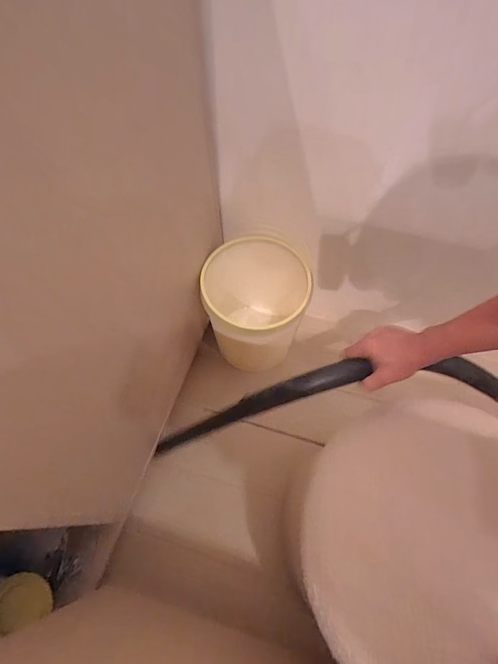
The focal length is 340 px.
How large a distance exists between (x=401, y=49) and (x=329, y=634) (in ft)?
2.181

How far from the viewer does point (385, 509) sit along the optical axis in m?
0.447

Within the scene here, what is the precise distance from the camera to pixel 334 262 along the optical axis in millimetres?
775

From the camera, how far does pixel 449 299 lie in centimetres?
76.6

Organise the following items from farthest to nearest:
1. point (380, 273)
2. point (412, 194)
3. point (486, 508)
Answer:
1. point (380, 273)
2. point (412, 194)
3. point (486, 508)

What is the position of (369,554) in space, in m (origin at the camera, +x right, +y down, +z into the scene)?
(0.152, 0.279, 0.423)

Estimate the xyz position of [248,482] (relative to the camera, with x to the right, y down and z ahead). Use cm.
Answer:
(0.0, 35.5, 80.0)

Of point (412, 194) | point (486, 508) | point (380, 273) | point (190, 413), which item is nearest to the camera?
point (486, 508)

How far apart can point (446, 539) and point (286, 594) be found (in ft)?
1.300

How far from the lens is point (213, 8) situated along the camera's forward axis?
0.517 metres

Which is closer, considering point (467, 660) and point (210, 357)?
point (467, 660)

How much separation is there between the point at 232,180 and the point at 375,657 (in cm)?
75.1

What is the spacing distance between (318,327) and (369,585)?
24.92 inches

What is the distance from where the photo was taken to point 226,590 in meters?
0.658

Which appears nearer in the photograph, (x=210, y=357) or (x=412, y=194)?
(x=412, y=194)

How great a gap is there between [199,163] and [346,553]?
689mm

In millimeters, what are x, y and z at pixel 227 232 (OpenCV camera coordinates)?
(-48, -226, 766)

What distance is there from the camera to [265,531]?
0.751 metres

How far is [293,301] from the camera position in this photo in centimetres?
92.1

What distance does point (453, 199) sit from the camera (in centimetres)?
56.1

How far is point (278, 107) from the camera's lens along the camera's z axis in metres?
0.516

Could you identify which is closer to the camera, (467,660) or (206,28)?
(467,660)

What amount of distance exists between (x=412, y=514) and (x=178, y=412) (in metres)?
0.561
